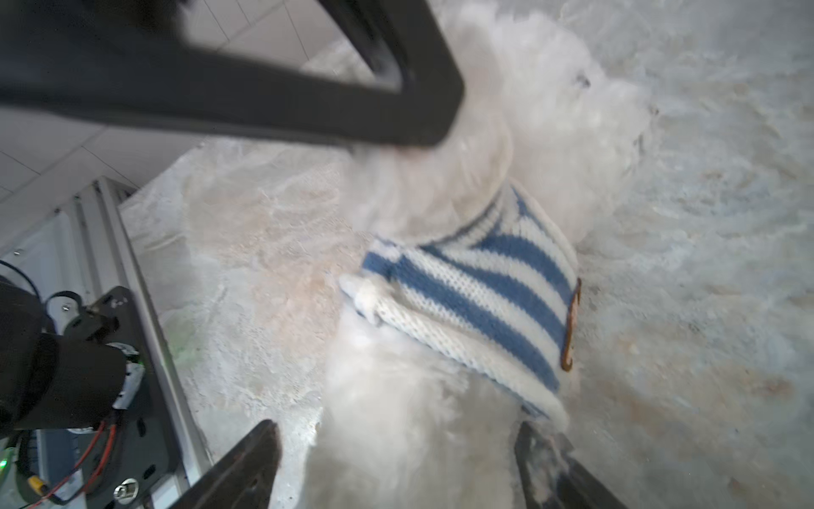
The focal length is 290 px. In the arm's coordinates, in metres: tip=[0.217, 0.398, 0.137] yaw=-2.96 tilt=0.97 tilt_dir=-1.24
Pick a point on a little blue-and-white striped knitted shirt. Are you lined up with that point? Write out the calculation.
Little blue-and-white striped knitted shirt: pixel (476, 292)
Where the gripper would land if lowered straight down: (428, 437)
Gap right in the picture ≈ 0.032 m
Gap up in the picture ≈ 0.038 m
Picture right, in the arm's axes = (cos(yaw), sin(yaw)) = (cos(-2.96), sin(-2.96)) = (-0.984, -0.181)
Picture up, in the arm's axes = (-sin(yaw), cos(yaw)) = (0.181, -0.984)
Move = gap right · picture right + gap up · picture up = 0.032 · (-0.984, -0.181) + 0.038 · (0.181, -0.984) = (-0.025, -0.043) m
New position = tip + move = (0.217, 0.398) + (-0.025, -0.043) = (0.192, 0.355) m
Length of the move = √((-0.025)² + (-0.043)²) = 0.050 m
Lined up (within 0.02 m)? 0.050 ≥ 0.02, so no
